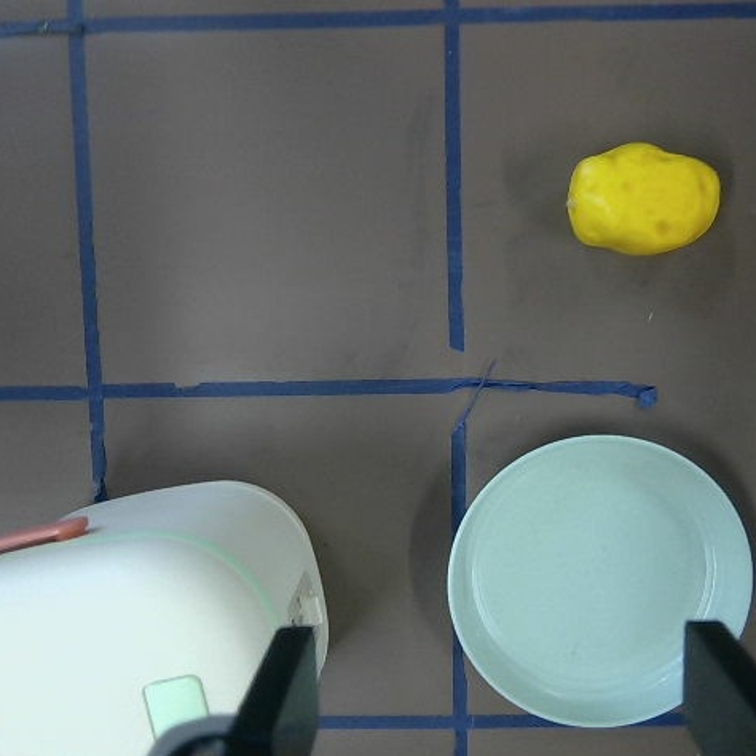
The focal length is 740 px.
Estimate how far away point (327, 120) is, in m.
0.478
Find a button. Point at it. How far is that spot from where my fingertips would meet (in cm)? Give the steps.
Where the fingertips would meet: pixel (498, 655), depth ≈ 16.0 cm
Button: pixel (174, 700), depth ≈ 32.4 cm
Forward = object depth - fingertip depth = 32.4 - 16.0 = 16.4 cm
Right of the fingertips ≈ -13.2 cm
Down from the fingertips ≈ 8.3 cm
Straight-line distance = √(forward² + right² + down²) = √(16.4² + (-13.2)² + 8.3²) = 22.6 cm
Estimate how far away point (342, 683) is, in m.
0.518
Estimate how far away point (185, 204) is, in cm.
48.4
